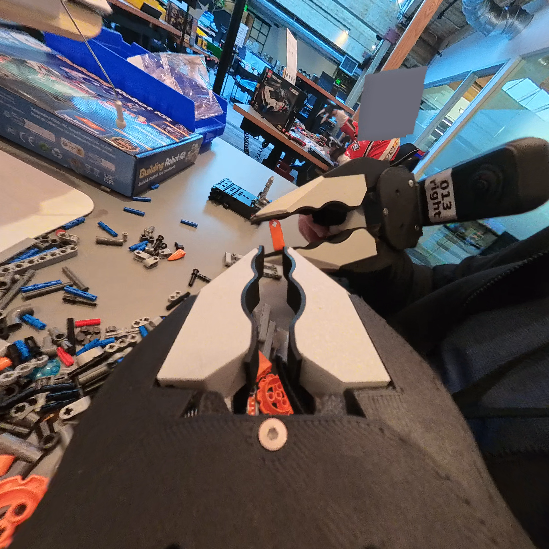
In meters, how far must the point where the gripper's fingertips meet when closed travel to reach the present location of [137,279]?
0.166

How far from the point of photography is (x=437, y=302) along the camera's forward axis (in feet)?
0.947

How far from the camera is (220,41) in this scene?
497.5cm

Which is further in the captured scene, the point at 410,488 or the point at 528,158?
the point at 528,158

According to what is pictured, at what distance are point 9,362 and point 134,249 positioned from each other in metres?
0.140

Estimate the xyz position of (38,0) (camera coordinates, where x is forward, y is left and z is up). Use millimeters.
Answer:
(160, 163, 190)

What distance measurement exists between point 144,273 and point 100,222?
82mm

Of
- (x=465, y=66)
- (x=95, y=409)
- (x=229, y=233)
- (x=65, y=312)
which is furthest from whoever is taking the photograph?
(x=465, y=66)

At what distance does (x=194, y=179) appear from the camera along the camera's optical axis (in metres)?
0.442

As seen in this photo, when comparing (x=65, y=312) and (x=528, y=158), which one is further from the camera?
(x=65, y=312)

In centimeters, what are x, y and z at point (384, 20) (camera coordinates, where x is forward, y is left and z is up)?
(468.5, -223.0, 517.3)

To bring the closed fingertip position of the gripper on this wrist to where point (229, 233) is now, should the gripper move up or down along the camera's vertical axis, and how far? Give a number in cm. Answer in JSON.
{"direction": "up", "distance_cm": 5.1}

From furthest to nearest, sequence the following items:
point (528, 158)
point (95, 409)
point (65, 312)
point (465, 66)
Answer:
point (465, 66) → point (65, 312) → point (528, 158) → point (95, 409)

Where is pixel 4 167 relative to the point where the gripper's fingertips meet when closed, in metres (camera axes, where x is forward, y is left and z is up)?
(0.098, 0.293, 0.100)

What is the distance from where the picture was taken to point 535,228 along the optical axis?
205.2 cm

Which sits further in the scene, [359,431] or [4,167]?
[4,167]

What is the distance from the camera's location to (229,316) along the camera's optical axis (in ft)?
0.276

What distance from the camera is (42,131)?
27.4 centimetres

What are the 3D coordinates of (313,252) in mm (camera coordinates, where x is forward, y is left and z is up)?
(171, -29, 17)

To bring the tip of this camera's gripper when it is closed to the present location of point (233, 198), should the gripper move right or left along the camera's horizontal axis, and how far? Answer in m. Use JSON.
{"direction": "left", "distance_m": 0.075}

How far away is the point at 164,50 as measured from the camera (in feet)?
8.552

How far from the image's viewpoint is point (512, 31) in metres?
2.882

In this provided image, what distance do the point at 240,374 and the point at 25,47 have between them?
597 millimetres

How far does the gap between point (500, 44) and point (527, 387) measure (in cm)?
519.1

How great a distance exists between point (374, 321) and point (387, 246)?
143 mm

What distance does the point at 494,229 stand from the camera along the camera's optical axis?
3.341 m

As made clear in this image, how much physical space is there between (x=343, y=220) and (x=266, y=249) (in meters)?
0.199
